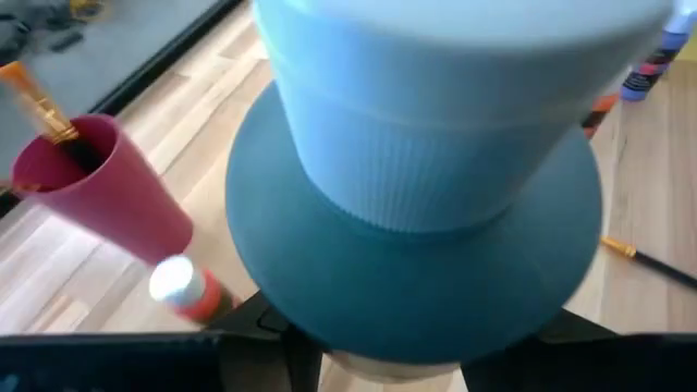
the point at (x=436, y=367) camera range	0.061 m
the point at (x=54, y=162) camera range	0.274 m
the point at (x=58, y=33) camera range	2.342 m
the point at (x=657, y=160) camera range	0.350 m
